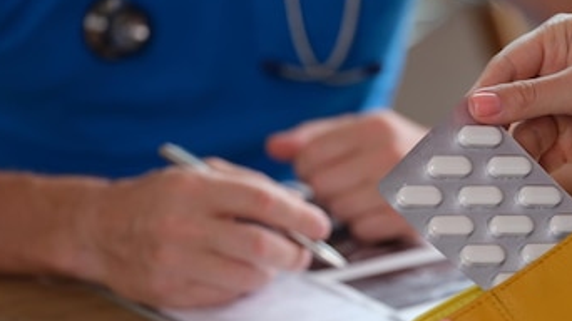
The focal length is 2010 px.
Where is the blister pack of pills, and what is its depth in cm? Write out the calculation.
Position in the image: (480, 199)
Edges: (405, 156), (557, 241)
Apparent size = sqrt((557 - 405)**2 + (241 - 156)**2) = 174 px
Actual size ~ 6.8 cm
Distance from the camera = focal length * actual size / apparent size = 2010 * 6.8 / 174 = 78.6 cm
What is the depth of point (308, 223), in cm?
103.1
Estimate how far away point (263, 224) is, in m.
1.031
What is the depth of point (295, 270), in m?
1.037
